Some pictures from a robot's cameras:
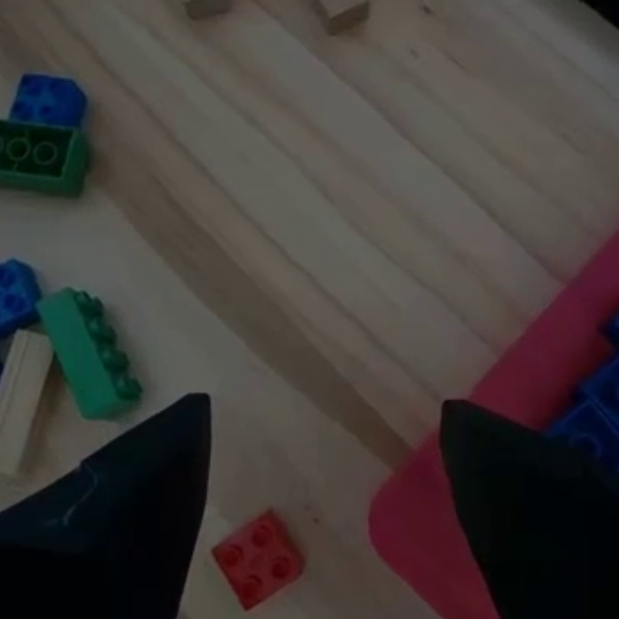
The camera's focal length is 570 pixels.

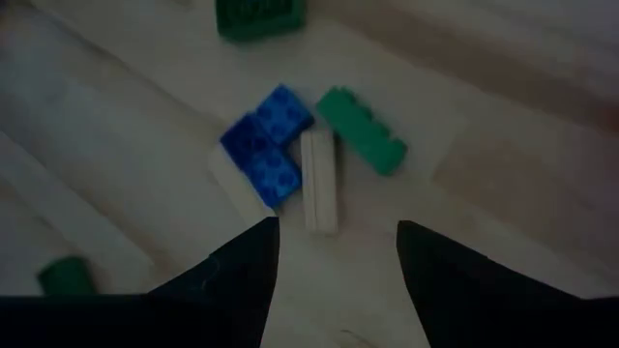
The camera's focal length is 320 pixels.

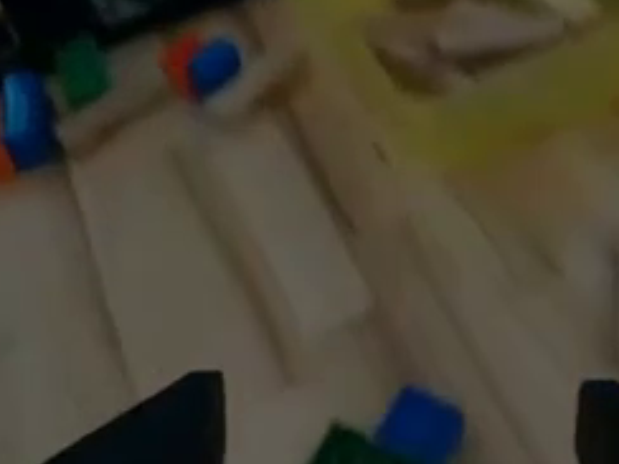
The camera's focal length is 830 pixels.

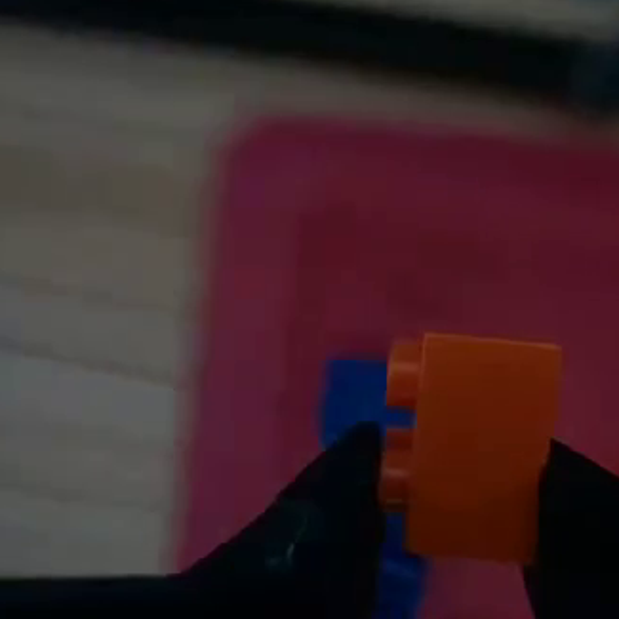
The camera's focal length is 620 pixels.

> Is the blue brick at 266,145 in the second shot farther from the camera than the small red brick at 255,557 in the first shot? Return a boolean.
false
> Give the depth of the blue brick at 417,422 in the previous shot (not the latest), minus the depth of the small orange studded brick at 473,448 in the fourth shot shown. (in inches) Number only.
11.5
